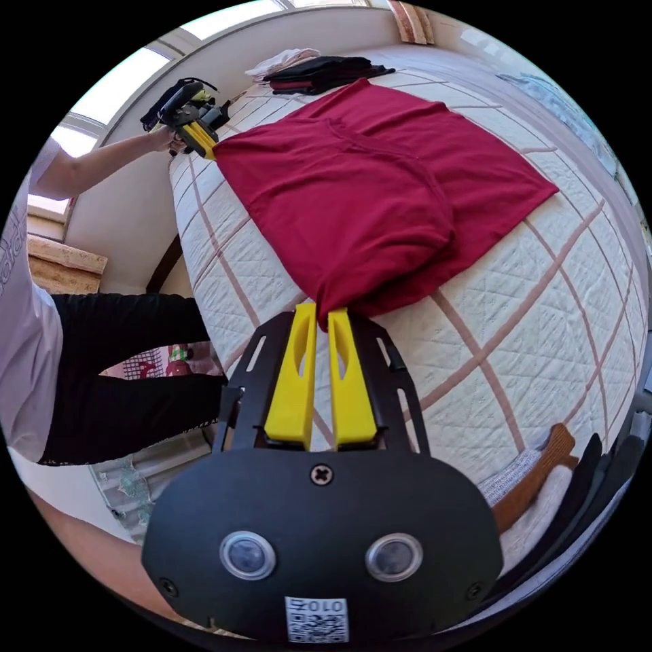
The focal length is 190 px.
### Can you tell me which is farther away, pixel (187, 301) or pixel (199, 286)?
pixel (187, 301)

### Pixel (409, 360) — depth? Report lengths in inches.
The camera is 7 inches from pixel (409, 360).

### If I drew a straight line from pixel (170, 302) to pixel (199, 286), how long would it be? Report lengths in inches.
I get 9 inches.

